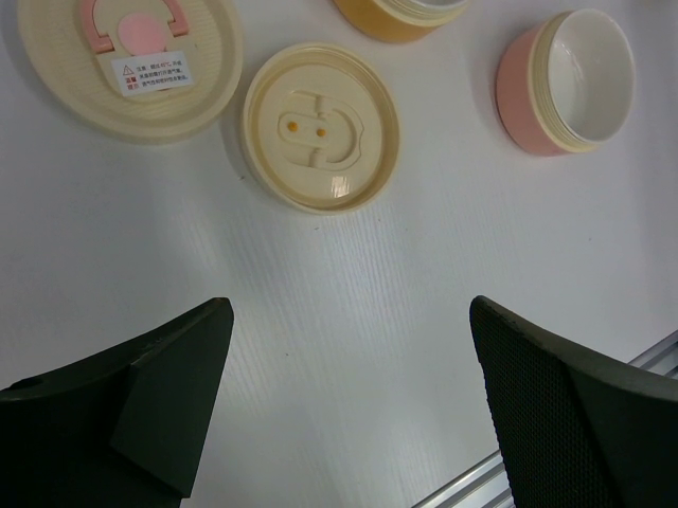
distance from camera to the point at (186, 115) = 247 mm
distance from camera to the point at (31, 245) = 228 mm
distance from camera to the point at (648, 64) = 449 mm
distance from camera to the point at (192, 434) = 115 mm
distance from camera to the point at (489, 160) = 363 mm
